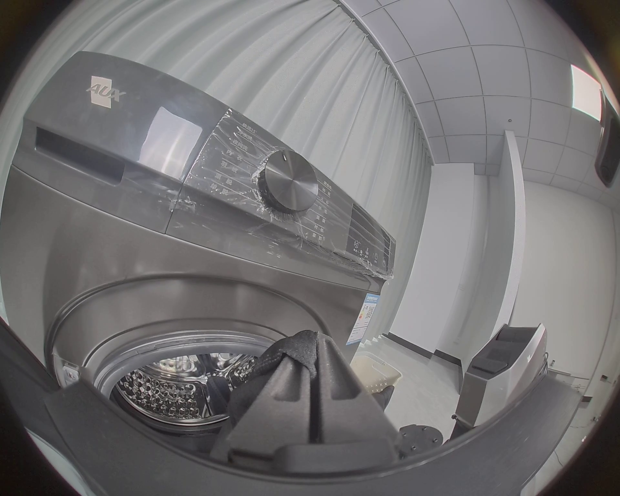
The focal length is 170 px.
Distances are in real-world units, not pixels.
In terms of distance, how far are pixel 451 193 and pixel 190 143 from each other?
119.19 inches

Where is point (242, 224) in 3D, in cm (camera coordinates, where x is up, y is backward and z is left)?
(1.9, -13.8, 5.8)

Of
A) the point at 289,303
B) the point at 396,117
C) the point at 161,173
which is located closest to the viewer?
the point at 161,173

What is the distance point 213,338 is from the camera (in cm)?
14.7

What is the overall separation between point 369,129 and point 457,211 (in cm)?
189.4

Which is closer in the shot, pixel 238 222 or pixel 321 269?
pixel 238 222

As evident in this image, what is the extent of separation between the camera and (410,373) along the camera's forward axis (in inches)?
48.93

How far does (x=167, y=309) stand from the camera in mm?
120

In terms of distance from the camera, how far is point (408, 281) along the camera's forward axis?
213.8 centimetres

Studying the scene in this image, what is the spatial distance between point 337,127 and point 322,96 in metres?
0.21

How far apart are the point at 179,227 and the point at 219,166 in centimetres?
5.7

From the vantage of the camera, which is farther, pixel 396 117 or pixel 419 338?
pixel 419 338

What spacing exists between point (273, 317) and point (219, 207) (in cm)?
14.0

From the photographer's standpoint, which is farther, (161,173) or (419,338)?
(419,338)

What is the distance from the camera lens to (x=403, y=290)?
2.11 m

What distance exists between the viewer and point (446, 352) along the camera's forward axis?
159.9 centimetres

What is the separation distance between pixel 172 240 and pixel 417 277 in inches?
101.03

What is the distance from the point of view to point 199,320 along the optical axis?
14.0cm

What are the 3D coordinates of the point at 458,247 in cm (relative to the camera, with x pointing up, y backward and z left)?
(-1.0, -178.6, -199.9)

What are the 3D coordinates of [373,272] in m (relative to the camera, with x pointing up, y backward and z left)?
(-0.044, -0.282, -0.112)

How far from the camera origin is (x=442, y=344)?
1.67 m

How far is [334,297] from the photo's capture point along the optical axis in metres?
0.24

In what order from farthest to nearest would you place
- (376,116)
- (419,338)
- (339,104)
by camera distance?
(419,338) → (376,116) → (339,104)
